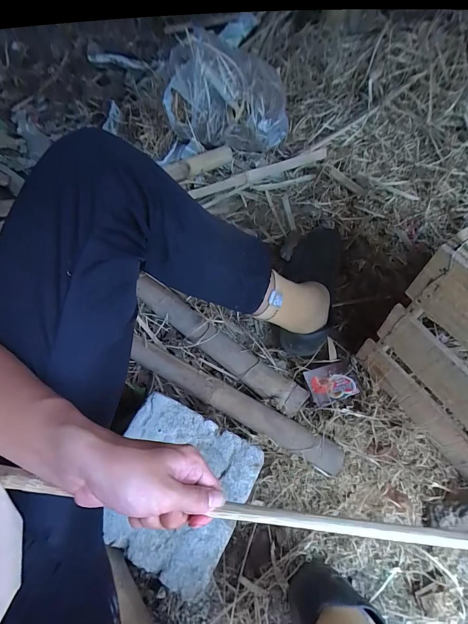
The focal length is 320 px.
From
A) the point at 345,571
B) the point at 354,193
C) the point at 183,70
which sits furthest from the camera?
the point at 354,193

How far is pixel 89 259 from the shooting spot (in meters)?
0.320

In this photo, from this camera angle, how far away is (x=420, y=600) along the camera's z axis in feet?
1.422

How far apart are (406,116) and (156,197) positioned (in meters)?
0.808

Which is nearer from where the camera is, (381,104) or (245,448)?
(245,448)

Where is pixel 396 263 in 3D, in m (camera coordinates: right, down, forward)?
(0.361, -0.107, 0.712)

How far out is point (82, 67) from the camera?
39.72 inches

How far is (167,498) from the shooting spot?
24.4 cm

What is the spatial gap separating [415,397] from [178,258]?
42.2cm

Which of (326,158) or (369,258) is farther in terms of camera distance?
(326,158)

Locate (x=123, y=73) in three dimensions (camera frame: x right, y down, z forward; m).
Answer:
(-0.340, -0.733, 0.987)

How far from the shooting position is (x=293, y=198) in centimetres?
81.1

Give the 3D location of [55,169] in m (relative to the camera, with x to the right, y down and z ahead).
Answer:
(-0.189, -0.151, 0.340)

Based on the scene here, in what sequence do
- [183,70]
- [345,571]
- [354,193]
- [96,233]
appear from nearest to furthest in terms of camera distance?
[96,233] < [345,571] < [183,70] < [354,193]

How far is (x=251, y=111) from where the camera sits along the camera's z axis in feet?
2.454

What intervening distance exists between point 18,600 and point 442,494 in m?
0.526

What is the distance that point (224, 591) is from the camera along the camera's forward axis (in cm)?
46.0

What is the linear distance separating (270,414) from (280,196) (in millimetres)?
541

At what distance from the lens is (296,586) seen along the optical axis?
438 millimetres

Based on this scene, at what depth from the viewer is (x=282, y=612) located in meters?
0.449

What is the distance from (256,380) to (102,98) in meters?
0.967

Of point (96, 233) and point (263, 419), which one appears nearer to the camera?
point (96, 233)

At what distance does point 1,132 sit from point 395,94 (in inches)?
41.35
